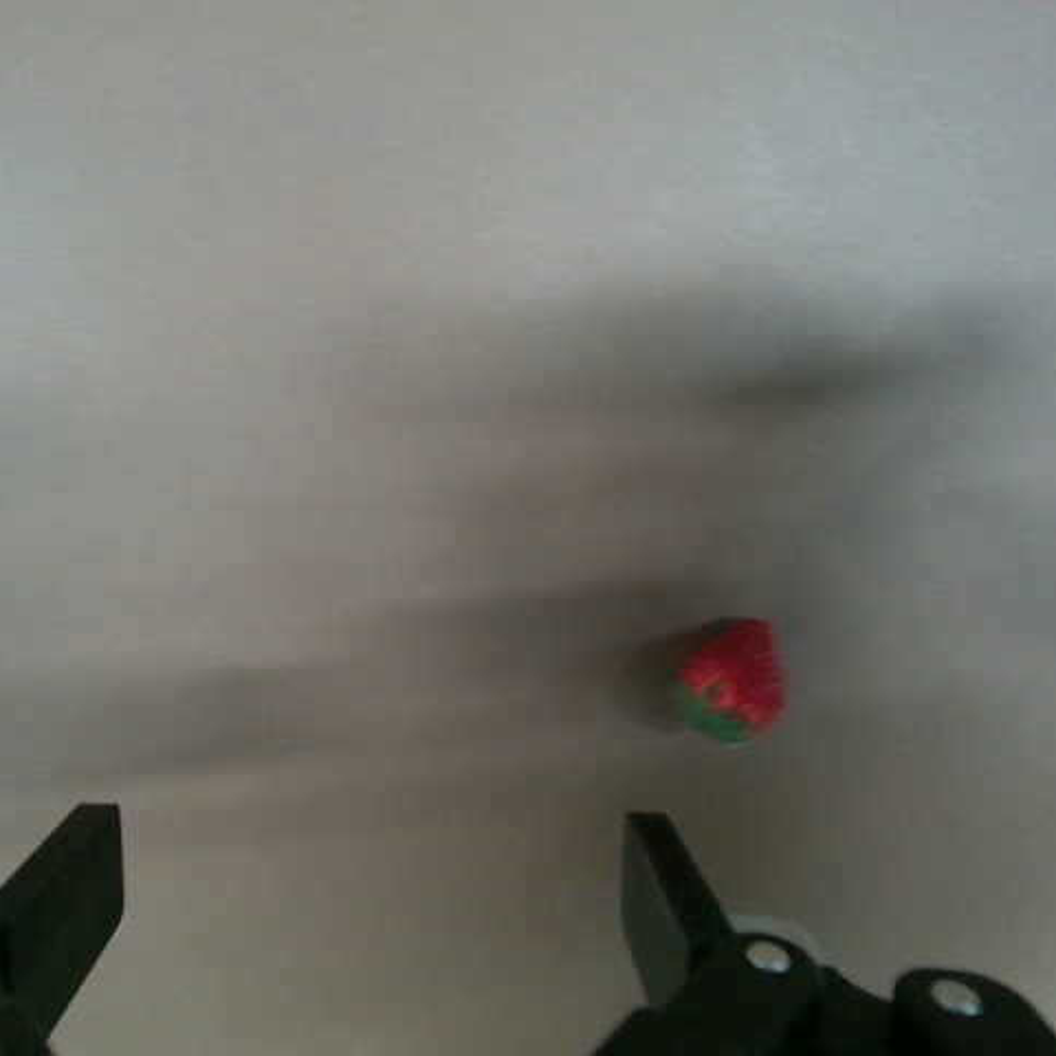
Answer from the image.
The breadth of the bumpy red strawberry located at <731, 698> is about 3.1 cm.
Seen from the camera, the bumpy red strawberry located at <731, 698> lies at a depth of 24.3 cm.
